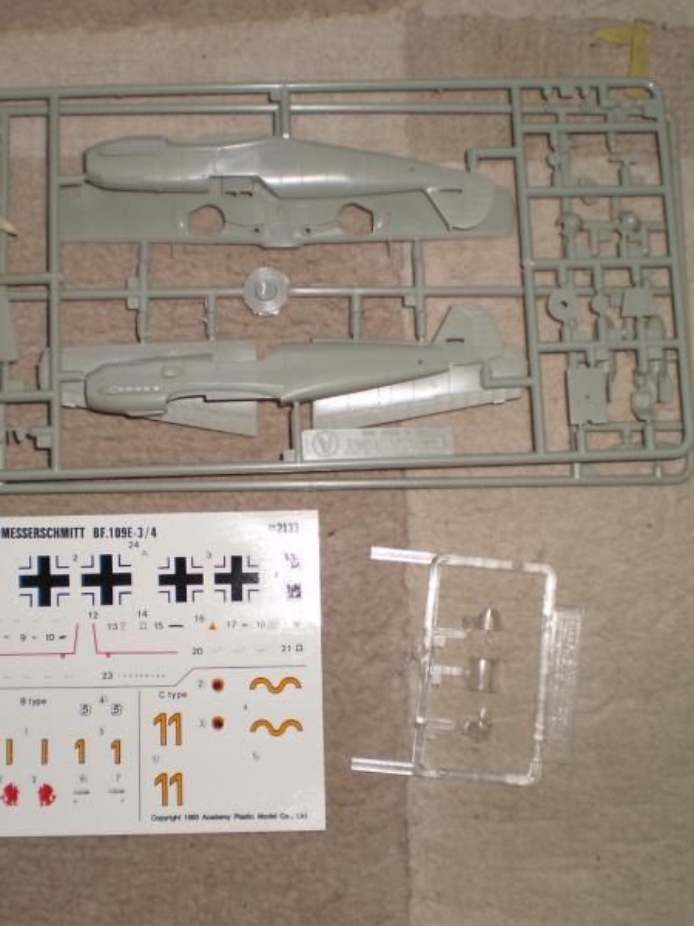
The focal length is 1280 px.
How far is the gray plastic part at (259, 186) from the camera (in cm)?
36.8
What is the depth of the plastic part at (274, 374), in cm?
36.2
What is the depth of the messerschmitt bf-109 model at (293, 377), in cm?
36.2
